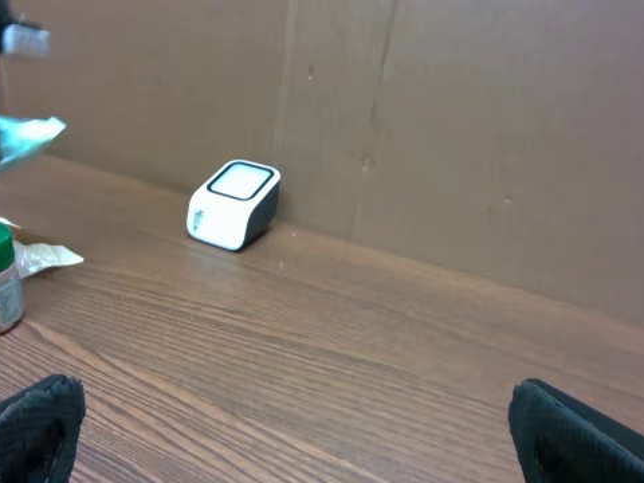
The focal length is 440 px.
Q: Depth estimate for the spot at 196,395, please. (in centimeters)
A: 33.9 centimeters
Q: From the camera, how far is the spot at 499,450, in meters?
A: 0.340 meters
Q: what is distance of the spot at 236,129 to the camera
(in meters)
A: 0.682 meters
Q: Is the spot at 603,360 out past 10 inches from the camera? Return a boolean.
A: true
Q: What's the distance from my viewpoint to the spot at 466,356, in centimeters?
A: 44.5 centimeters
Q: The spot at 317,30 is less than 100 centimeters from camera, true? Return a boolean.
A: true
